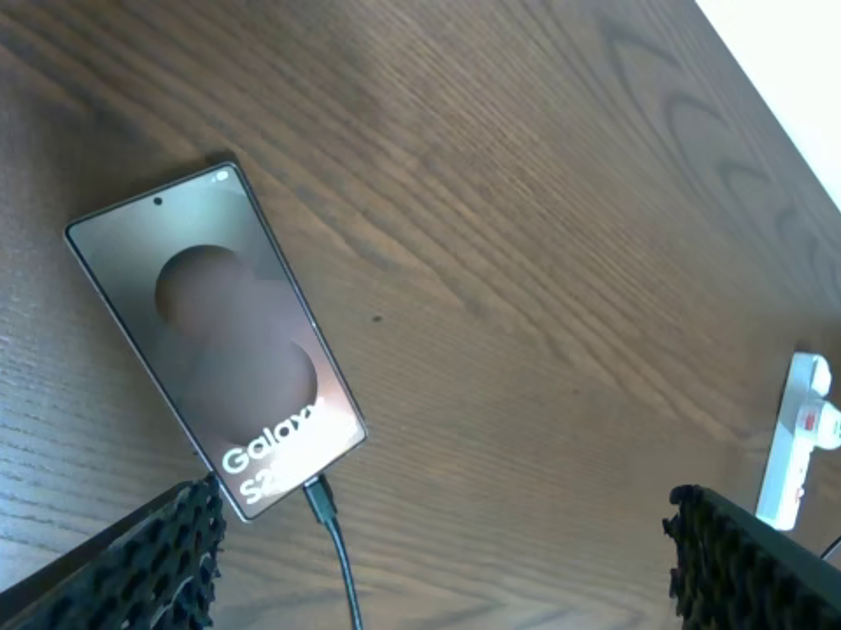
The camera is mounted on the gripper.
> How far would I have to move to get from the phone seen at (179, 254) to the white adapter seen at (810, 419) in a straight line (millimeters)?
Approximately 662 millimetres.
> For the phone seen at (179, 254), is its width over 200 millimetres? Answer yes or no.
No.
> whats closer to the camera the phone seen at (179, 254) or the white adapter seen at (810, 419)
The phone.
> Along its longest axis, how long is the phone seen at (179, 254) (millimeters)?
Approximately 159 millimetres.
